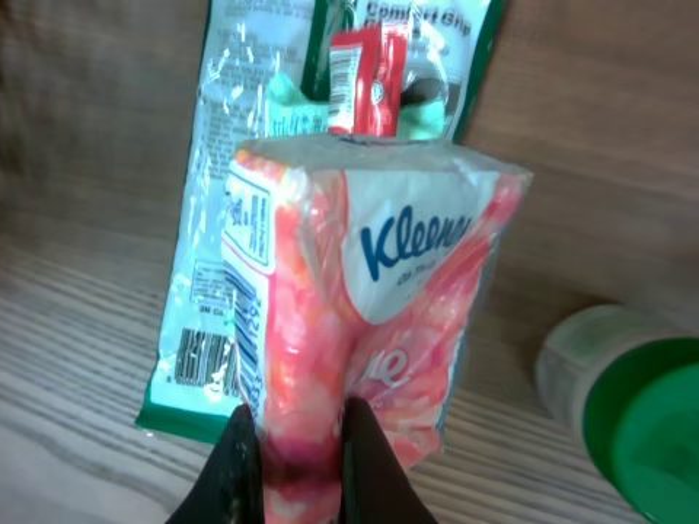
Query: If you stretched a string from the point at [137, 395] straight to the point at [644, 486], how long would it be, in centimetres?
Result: 24.6 cm
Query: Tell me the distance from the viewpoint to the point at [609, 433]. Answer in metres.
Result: 0.169 m
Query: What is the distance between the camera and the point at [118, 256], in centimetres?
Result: 25.9 cm
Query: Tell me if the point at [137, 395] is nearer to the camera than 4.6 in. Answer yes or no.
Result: no
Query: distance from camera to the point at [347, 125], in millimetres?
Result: 193 mm
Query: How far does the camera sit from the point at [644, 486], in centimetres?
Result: 16.1 cm
